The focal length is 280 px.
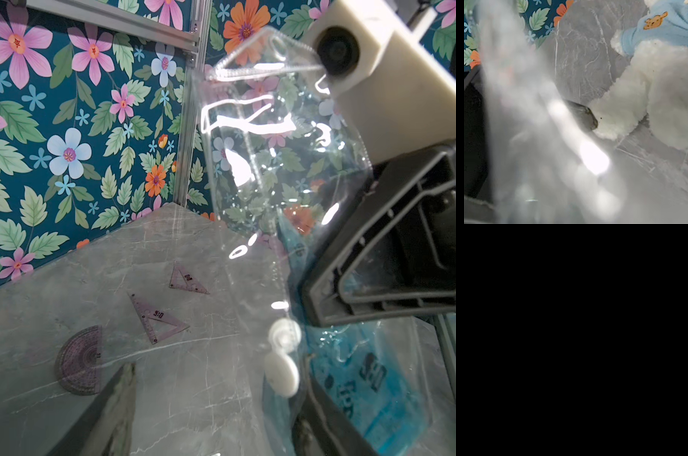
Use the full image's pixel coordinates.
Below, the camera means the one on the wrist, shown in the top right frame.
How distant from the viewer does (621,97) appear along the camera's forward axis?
40.5 cm

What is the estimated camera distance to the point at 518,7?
0.745m

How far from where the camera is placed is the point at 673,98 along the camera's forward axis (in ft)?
1.064

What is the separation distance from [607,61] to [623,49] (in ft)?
0.307

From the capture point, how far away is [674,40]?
0.376m

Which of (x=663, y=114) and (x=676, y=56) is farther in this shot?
(x=676, y=56)

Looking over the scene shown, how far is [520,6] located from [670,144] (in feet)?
1.904

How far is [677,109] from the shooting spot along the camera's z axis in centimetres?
30.7

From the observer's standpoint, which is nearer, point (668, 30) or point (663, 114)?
point (663, 114)

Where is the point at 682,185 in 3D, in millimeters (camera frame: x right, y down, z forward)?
(130, 83, 385)

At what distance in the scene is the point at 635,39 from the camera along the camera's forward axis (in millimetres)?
442

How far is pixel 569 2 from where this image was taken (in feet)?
2.751

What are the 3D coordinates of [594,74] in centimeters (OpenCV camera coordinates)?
(3.6, -7.4, 57.3)

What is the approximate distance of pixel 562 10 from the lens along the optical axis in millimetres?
833

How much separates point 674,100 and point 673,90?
0.026m

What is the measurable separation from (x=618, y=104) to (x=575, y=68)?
24.4 cm
